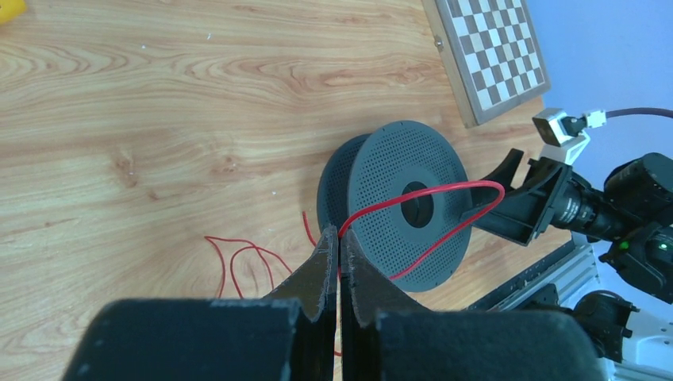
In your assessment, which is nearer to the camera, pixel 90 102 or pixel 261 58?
pixel 90 102

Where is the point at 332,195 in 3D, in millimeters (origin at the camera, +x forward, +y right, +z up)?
(370, -11, -2)

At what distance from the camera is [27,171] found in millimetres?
263

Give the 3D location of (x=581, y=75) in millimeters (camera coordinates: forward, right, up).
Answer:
(731, 514, 254)

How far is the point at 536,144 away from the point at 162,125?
0.68 meters

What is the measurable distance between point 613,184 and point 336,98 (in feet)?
1.11

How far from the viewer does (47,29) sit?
27.8 centimetres

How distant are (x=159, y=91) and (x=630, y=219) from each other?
52.5 centimetres

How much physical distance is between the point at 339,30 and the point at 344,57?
36mm

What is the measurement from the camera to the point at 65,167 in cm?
27.6

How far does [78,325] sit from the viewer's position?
27.0 cm

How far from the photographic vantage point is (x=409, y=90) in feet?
1.67

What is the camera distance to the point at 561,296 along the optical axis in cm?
68.5

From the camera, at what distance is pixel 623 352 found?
46.9cm

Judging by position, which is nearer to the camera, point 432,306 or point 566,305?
point 432,306

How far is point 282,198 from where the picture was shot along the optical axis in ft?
1.24

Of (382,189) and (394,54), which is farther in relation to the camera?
(394,54)
